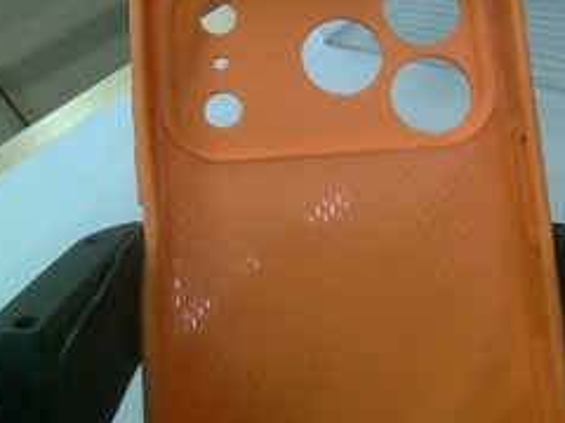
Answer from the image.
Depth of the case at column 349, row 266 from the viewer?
0.087 m

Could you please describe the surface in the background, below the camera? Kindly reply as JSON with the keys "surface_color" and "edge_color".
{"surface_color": "white or pale blue-grey", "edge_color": "light tan"}

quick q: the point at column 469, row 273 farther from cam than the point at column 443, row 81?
Nope

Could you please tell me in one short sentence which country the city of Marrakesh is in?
Marrakesh is in Morocco.

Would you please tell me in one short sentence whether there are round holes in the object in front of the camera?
Yes, it has several round holes near the top.

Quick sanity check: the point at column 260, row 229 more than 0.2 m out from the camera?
Nope

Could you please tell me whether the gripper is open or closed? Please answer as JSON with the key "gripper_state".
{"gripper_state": "open"}

